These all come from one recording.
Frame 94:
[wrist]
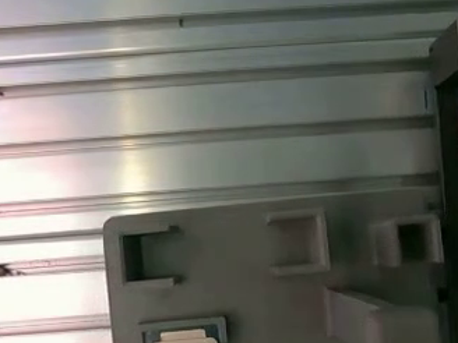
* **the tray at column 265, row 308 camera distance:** 0.356 m
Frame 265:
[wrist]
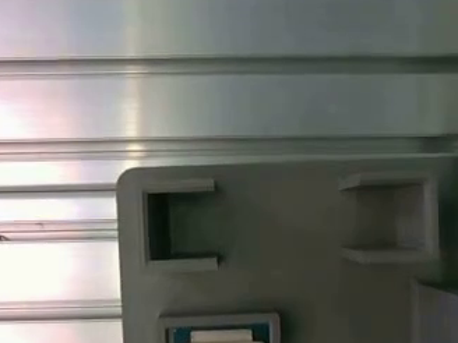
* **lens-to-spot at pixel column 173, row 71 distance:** 0.278 m
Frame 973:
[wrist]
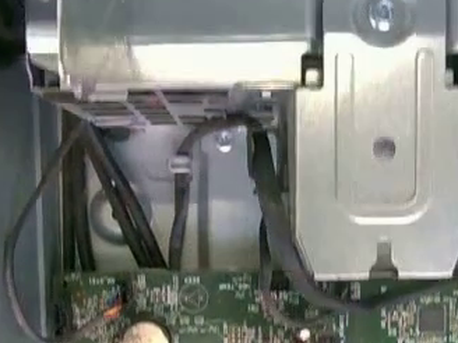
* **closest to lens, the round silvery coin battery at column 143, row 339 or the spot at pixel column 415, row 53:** the spot at pixel column 415, row 53
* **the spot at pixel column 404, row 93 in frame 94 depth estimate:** 0.382 m
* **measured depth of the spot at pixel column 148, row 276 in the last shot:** 0.236 m
